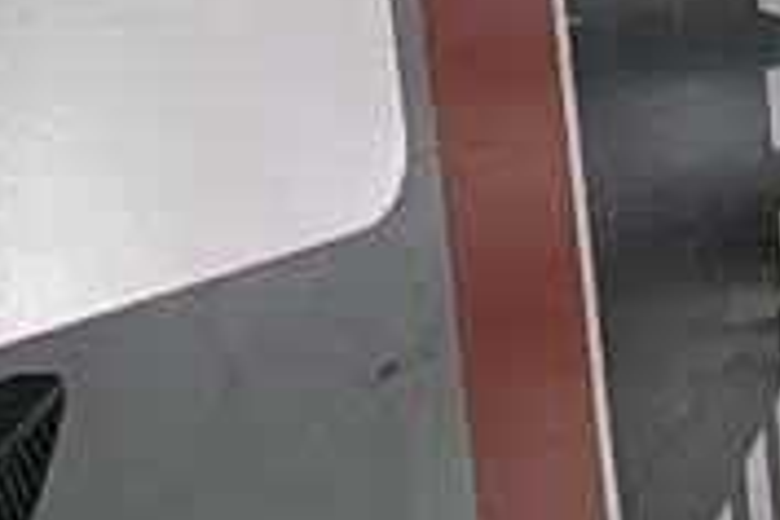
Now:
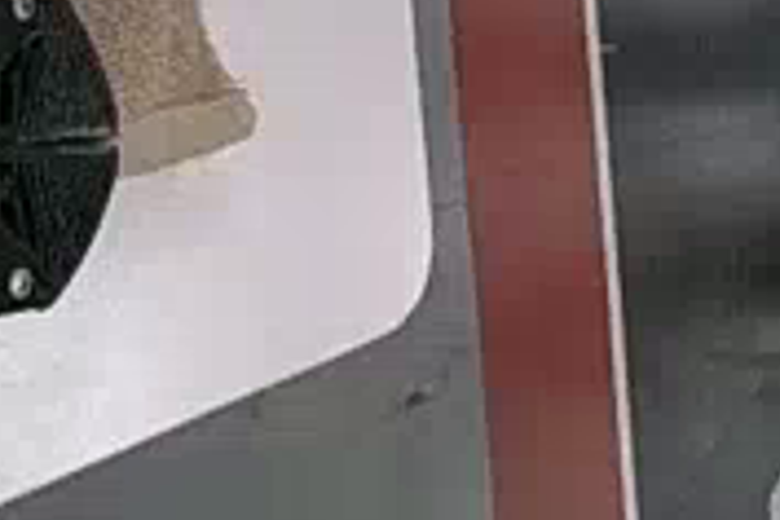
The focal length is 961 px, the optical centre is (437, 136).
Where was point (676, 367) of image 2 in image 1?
[650, 338]
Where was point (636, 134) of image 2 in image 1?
[606, 110]
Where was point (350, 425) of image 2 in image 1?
[330, 396]
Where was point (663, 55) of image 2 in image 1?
[632, 34]
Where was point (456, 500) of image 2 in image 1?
[437, 469]
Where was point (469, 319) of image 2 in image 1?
[444, 294]
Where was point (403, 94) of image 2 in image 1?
[374, 20]
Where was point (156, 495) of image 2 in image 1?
[140, 466]
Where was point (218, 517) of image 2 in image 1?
[202, 487]
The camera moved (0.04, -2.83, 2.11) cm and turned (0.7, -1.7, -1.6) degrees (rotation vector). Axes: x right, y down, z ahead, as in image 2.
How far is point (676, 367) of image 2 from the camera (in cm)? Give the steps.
In image 1: (650, 338)
Lens distortion: small
Without the rotation = (650, 338) rotated by (-0.7, 1.7, 1.6) degrees = (675, 358)
Shift in y = 358 - 367 = -9 px, too small to triangulate
Depth: about 345.9 cm
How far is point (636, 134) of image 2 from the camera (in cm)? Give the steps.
In image 1: (606, 110)
Lens distortion: small
Without the rotation = (606, 110) rotated by (-0.7, 1.7, 1.6) degrees = (636, 127)
Shift in y = 127 - 134 = -7 px, too small to triangulate
Depth: about 323.8 cm
